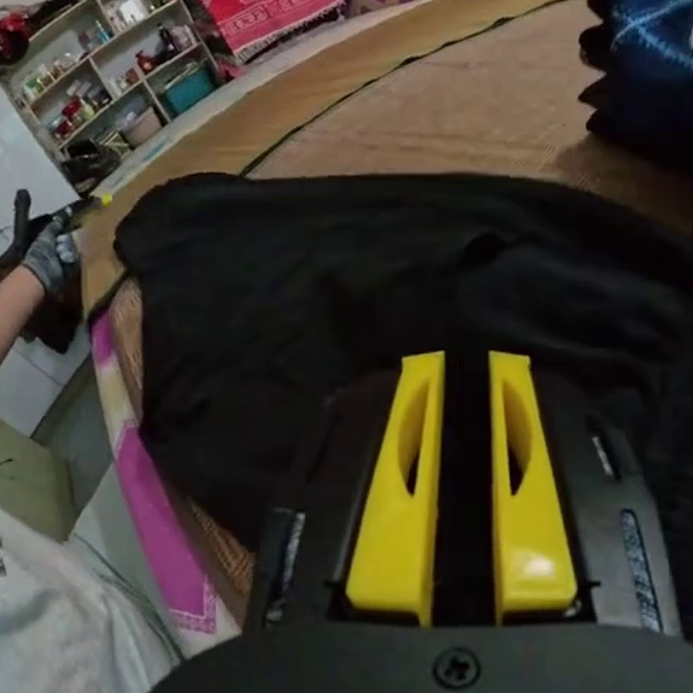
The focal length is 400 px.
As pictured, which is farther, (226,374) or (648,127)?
(226,374)

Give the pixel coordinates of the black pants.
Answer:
(408,291)

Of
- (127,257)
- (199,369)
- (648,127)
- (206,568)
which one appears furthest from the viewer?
(127,257)

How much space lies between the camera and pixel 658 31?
17.0 centimetres

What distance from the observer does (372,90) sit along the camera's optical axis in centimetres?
71.3

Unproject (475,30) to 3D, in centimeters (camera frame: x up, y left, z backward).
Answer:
(79.8, -26.0, -79.7)

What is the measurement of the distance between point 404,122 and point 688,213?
42.6 centimetres

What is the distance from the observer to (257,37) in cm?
208.5

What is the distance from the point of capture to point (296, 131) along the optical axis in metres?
0.720

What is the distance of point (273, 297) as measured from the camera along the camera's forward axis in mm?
368

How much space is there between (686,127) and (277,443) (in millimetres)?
339

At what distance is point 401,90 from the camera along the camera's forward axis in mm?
647

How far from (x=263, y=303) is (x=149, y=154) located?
1.674 m

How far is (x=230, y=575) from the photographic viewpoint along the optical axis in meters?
0.250

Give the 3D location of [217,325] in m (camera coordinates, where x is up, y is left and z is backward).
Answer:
(0.020, 0.125, -0.389)

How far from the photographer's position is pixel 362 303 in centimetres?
28.7

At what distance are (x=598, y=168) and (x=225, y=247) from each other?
0.430m

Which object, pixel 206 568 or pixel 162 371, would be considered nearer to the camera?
pixel 206 568
